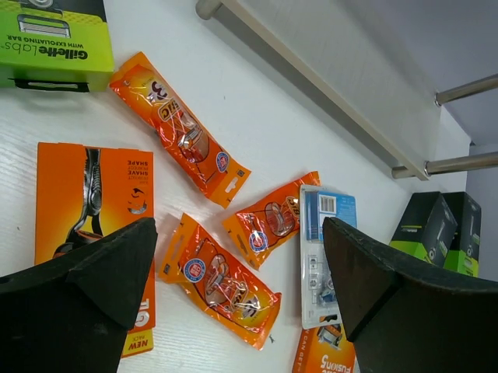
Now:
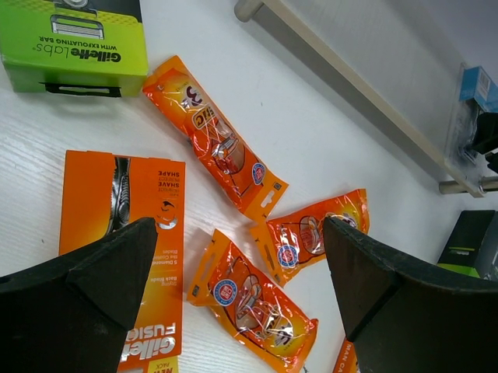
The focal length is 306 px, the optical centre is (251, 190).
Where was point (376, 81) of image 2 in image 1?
[328, 75]
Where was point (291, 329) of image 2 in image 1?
[257, 302]
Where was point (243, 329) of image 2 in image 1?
[213, 303]
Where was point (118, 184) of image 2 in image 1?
[90, 173]
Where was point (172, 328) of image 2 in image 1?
[146, 303]
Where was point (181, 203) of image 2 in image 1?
[151, 190]
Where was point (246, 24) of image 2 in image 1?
[207, 22]
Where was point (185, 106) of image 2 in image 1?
[151, 100]
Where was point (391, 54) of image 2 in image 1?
[343, 51]
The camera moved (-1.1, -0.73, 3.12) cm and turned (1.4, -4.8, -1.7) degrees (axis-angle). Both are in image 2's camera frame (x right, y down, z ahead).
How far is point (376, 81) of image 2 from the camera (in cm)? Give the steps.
Same point in image 1: (328, 75)
Lens distortion: small
Corrected for the turn = (328, 75) rotated by (-1.4, 4.8, 1.7) degrees = (358, 83)
Disparity in x = 358 - 376 = -18 px
Pixels from centre = 358 - 251 = 107 px
Depth = (focal length * move right - pixels from centre * move ahead) / disparity = (306 * (-1.1) - 107 * 3.12) / (-18) = (-336.6 - 333.84) / (-18) = -670.44 / (-18) = 37.2 cm
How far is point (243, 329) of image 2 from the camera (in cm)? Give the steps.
Same point in image 1: (213, 303)
Lens distortion: small
Corrected for the turn = (213, 303) rotated by (-1.4, 4.8, 1.7) degrees = (235, 310)
Disparity in y = 310 - 329 = -19 px
Pixels from centre = 310 - 190 = 120 px
Depth = (focal length * move down - pixels from centre * move ahead) / disparity = (306 * (-0.73) - 120 * 3.12) / (-19) = (-223.38 - 374.4) / (-19) = -597.78 / (-19) = 31.5 cm
